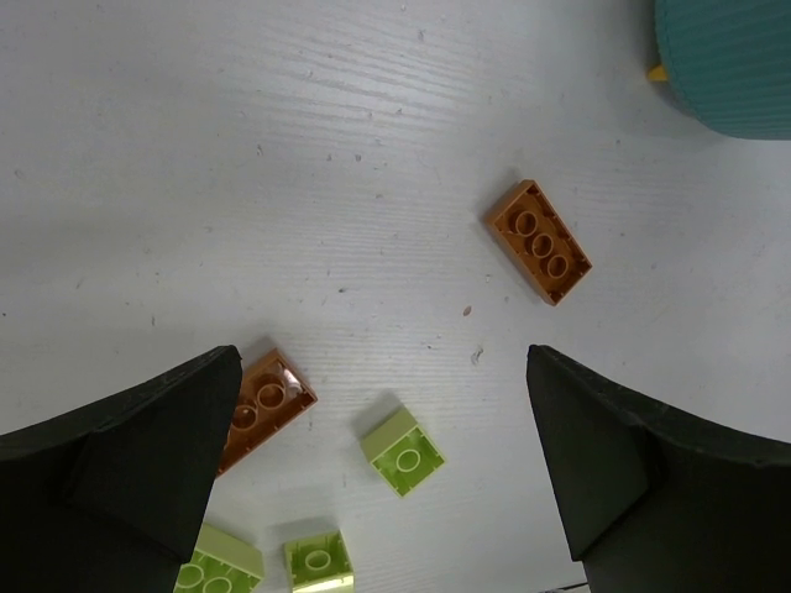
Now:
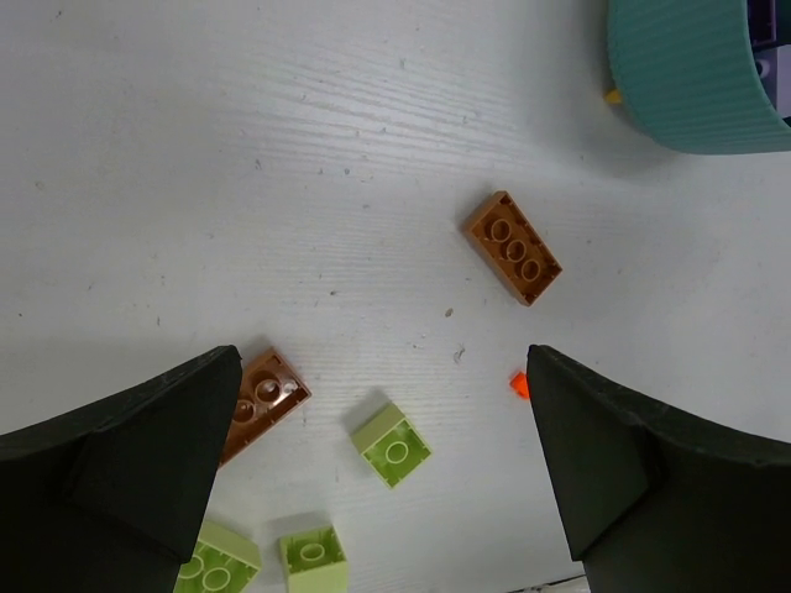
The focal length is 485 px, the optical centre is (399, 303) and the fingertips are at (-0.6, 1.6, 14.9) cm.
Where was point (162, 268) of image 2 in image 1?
[156, 264]
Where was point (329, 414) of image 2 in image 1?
[337, 418]
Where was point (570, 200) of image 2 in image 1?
[603, 190]
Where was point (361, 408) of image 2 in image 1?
[371, 411]
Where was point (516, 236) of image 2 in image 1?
[543, 229]
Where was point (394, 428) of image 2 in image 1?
[406, 435]
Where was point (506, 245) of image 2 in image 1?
[531, 239]
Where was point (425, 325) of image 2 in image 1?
[441, 324]
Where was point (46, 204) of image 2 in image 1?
[27, 194]
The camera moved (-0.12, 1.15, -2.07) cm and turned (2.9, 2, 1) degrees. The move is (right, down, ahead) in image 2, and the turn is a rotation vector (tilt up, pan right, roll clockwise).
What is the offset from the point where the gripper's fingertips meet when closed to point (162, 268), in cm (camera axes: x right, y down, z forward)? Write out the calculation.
Same point in image 1: (156, 264)
Lens distortion: small
Corrected for the turn = (156, 264) rotated by (-2.9, -2, -1) degrees = (135, 293)
Disparity in x = 135 - 162 = -27 px
Pixels from centre = 135 - 399 = -264 px
Depth = (focal length * move right - pixels from centre * move ahead) / disparity = (485 * (-0.12) - (-264) * (-2.07)) / (-27) = (-58.2 - 546.48) / (-27) = -604.68 / (-27) = 22.4 cm
Right of the camera = (x - centre x) * depth / focal length = (162 - 399) * 22.4 / 485 = -10.9 cm
Down from the camera = (y - centre y) * depth / focal length = (268 - 303) * 22.4 / 485 = -1.6 cm
From the fingertips = (right, down, depth) - fingertips = (-10.9, -1.6, 22.4) - (-0.6, 1.6, 14.9) = (-10.3, -3.2, 7.5) cm
Would closing now pinch that exact spot? no
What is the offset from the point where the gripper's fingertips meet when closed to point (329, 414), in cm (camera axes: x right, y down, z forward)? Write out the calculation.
Same point in image 1: (337, 418)
Lens distortion: small
Corrected for the turn = (337, 418) rotated by (-2.9, -2, -1) degrees = (321, 446)
Disparity in y = 446 - 414 = 32 px
Pixels from centre = 446 - 303 = 143 px
Depth = (focal length * move down - pixels from centre * move ahead) / disparity = (485 * 1.15 - 143 * (-2.07)) / 32 = (557.75 - (-296.01)) / 32 = 853.76 / 32 = 26.7 cm
Right of the camera = (x - centre x) * depth / focal length = (329 - 399) * 26.7 / 485 = -3.9 cm
Down from the camera = (y - centre y) * depth / focal length = (414 - 303) * 26.7 / 485 = 6.1 cm
From the fingertips = (right, down, depth) - fingertips = (-3.9, 6.1, 26.7) - (-0.6, 1.6, 14.9) = (-3.3, 4.5, 11.8) cm
Would closing now pinch that exact spot? no
